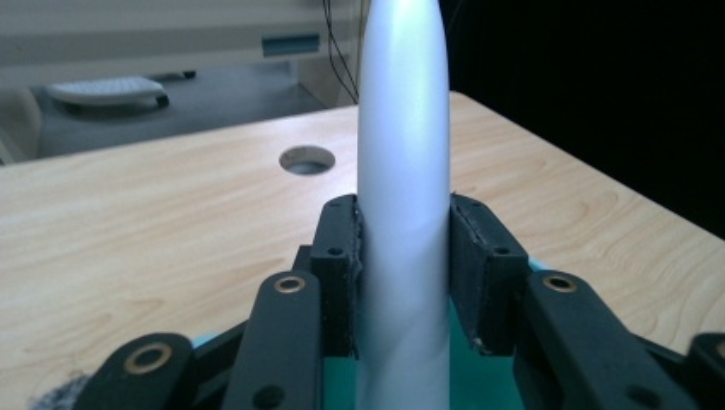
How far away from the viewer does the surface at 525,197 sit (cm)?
31.4 cm
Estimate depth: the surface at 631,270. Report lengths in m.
0.256 m
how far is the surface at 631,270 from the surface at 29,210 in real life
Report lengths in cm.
42.0 cm
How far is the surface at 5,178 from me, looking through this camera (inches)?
11.0 in
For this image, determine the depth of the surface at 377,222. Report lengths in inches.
3.7 in
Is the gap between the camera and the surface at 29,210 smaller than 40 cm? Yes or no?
Yes
